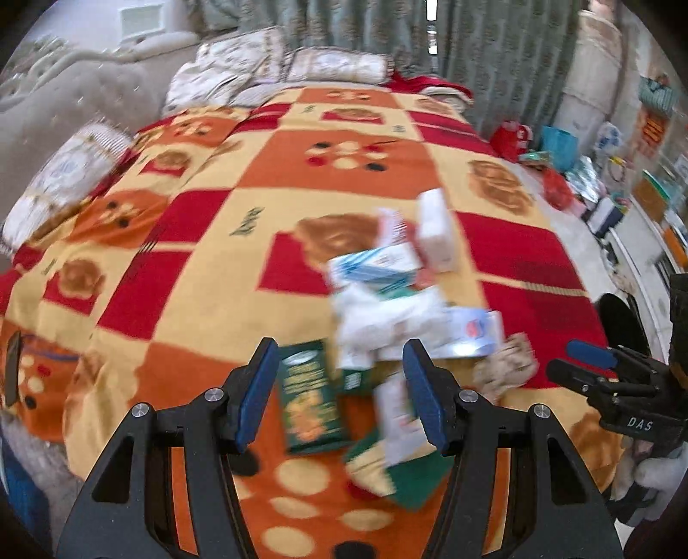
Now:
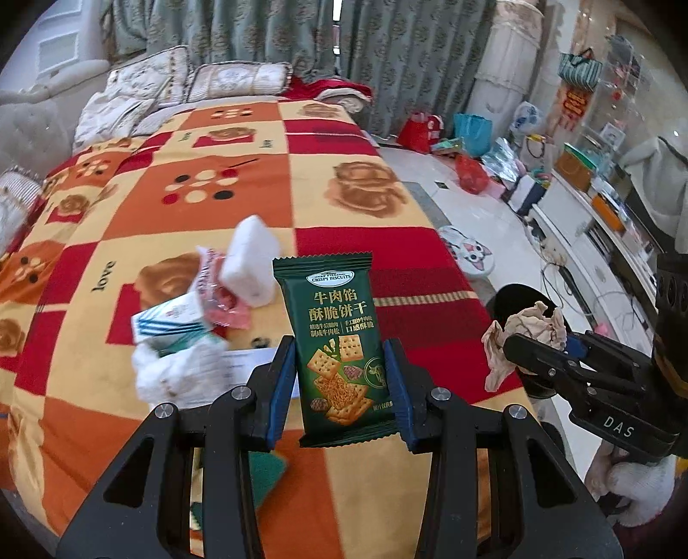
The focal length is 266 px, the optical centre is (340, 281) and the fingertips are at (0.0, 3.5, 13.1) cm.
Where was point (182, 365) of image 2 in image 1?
[426, 309]
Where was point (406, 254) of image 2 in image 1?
[540, 250]
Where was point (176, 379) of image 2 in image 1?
[419, 321]
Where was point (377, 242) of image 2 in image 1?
[518, 236]
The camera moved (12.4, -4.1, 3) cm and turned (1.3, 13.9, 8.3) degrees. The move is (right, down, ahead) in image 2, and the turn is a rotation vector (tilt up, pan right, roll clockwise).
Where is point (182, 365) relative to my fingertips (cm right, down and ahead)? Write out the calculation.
Match in image 1: (426, 309)
Lens distortion: too large to triangulate
Depth ≈ 15.0 cm
Right of the camera ≈ -10.7 cm
Down from the camera ≈ 5.7 cm
From the fingertips = (right, down, depth) − fingertips = (-10.7, 5.7, 15.0) − (0.0, 3.5, 13.1) = (-10.7, 2.2, 1.9) cm
Would the fingertips close on that exact spot? no
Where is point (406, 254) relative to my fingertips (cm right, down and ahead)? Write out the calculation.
Match in image 1: (540, 250)
Lens distortion: too large to triangulate
Depth ≈ 36.3 cm
Right of the camera ≈ 9.3 cm
Down from the camera ≈ -3.7 cm
From the fingertips = (right, down, depth) − fingertips = (9.3, -3.7, 36.3) − (0.0, 3.5, 13.1) = (9.3, -7.2, 23.2) cm
Would the fingertips close on that exact spot? no
